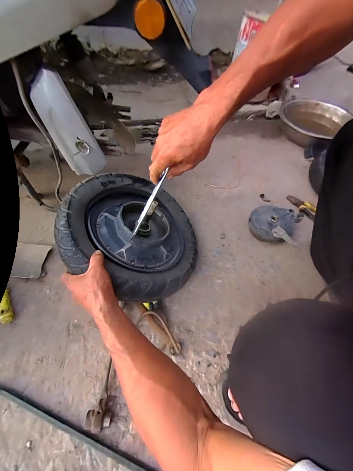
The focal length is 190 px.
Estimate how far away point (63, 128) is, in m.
0.472
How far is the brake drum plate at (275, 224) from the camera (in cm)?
68.0
